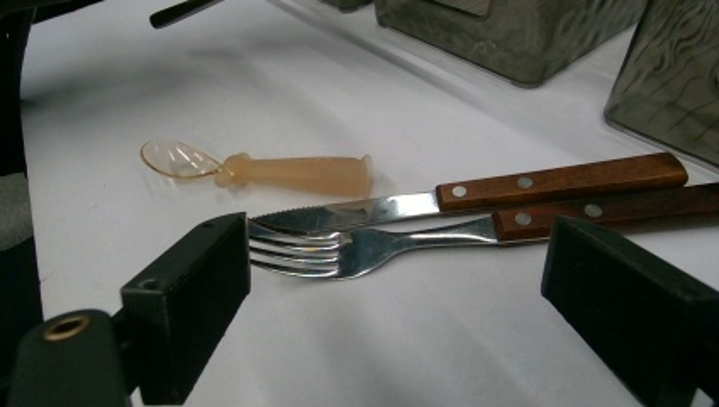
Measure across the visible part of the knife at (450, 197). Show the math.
Physical span ≈ 17.8 cm
Edge pixels: (260, 222), (682, 167)
Span in the image = √((682 - 260)² + (222 - 167)²) = 426 px
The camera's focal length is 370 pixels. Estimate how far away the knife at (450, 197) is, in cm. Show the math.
Depth = focal length × physical span / span in the image = 370 × 17.8 / 426 = 15.5 cm
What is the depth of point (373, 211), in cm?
16.7
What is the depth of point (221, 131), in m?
0.23
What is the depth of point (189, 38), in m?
0.34
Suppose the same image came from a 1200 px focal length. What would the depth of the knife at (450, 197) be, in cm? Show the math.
Depth = focal length × physical span / span in the image = 1200 × 17.8 / 426 = 50.1 cm
